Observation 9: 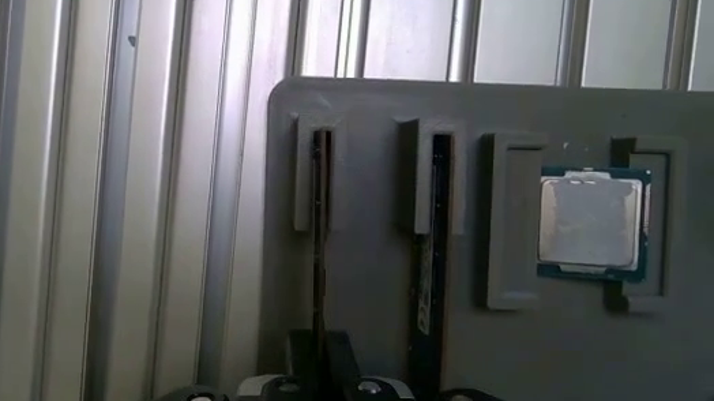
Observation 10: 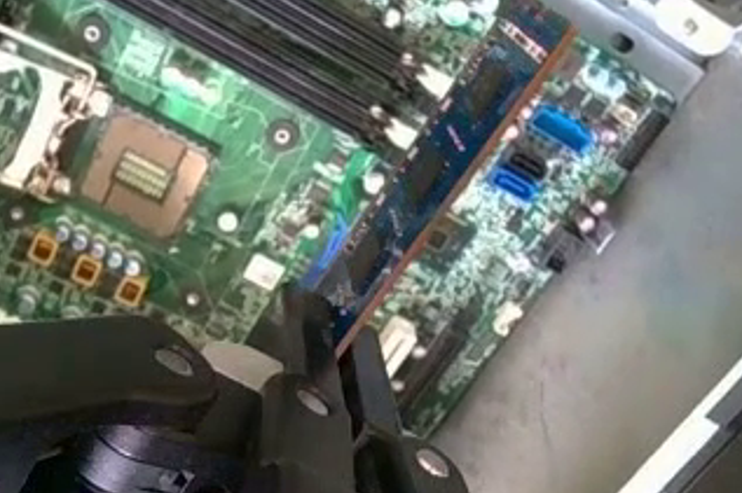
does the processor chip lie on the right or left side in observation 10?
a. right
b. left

b.

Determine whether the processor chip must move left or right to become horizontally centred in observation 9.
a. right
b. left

b.

